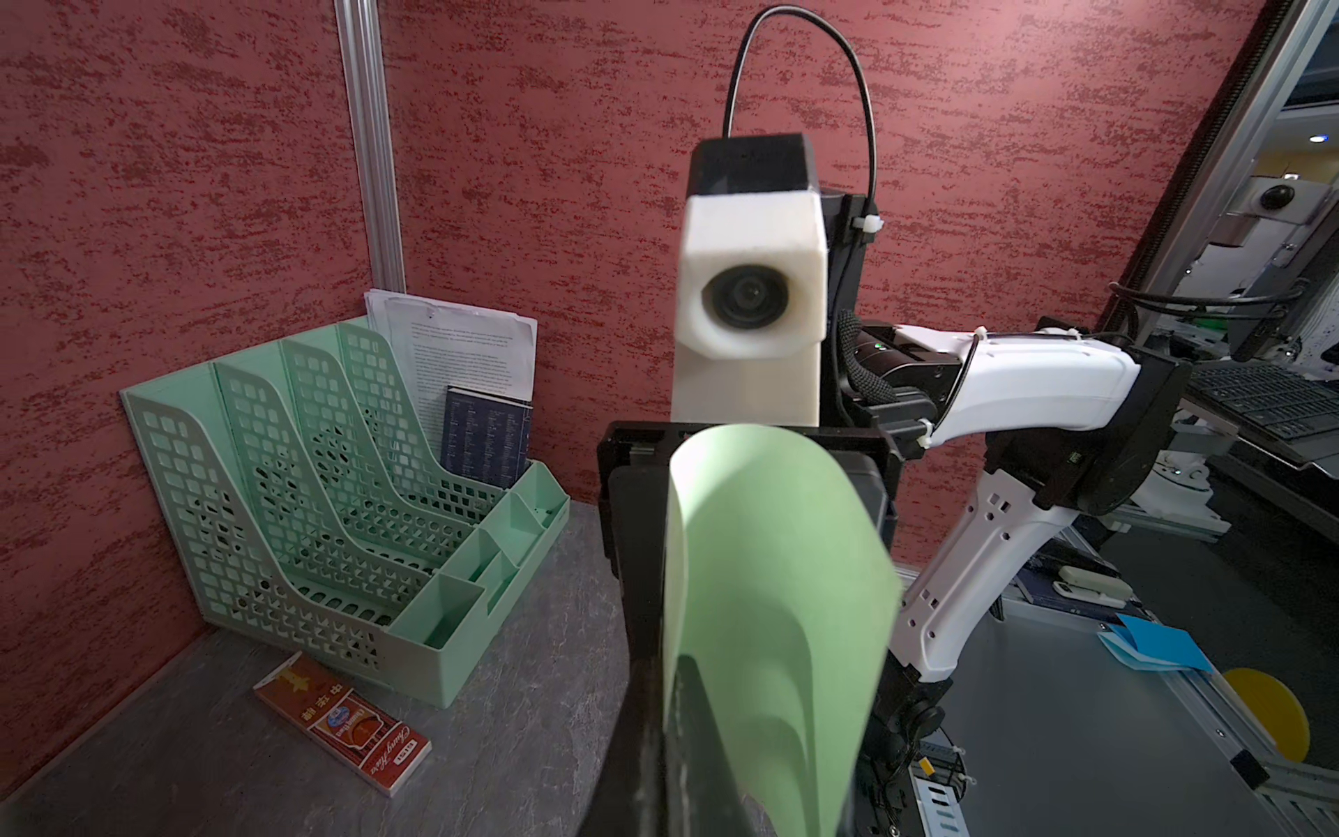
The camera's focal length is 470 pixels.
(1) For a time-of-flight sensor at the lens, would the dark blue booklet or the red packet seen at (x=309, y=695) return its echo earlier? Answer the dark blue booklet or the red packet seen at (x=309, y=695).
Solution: The red packet
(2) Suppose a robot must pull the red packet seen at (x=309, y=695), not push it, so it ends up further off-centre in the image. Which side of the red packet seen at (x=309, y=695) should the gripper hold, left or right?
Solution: Left
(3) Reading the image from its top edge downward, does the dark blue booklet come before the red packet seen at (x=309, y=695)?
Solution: Yes
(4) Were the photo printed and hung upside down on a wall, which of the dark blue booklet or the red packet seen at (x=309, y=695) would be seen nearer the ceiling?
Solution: The red packet
